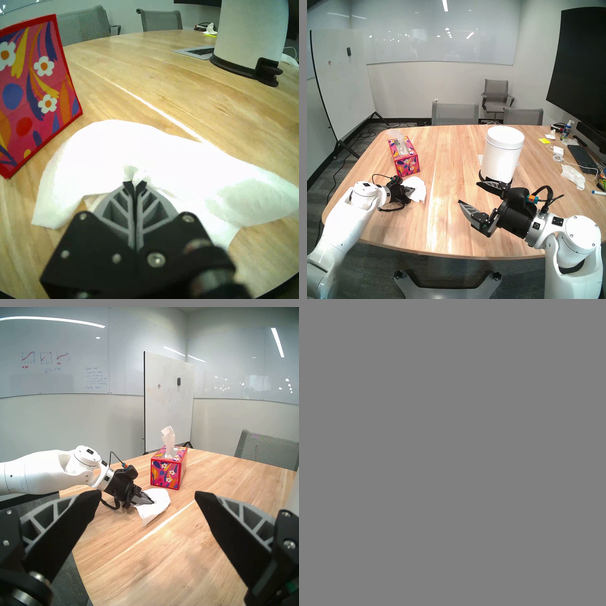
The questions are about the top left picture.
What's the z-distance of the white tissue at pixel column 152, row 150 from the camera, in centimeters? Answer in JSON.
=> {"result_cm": 13.9}
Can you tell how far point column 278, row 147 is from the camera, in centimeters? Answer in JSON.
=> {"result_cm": 15.6}
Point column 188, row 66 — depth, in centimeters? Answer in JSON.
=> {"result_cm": 33.0}
